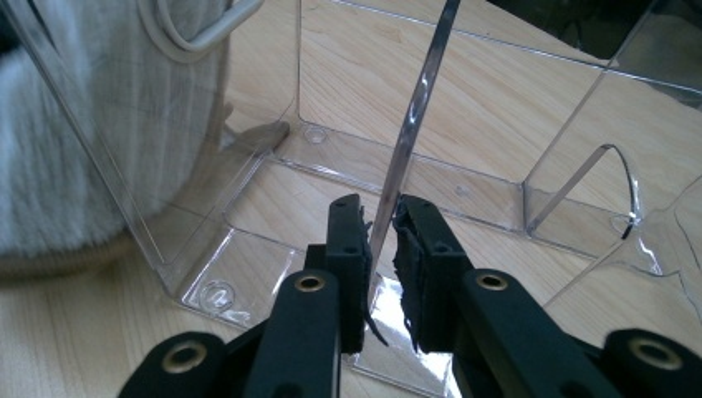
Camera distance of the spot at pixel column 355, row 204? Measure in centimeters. 10.2 cm from the camera.
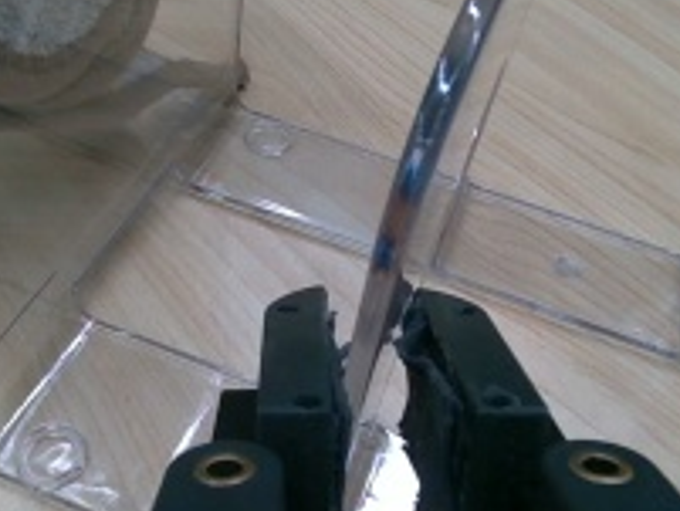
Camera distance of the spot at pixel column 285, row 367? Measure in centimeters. 8.5 cm from the camera.
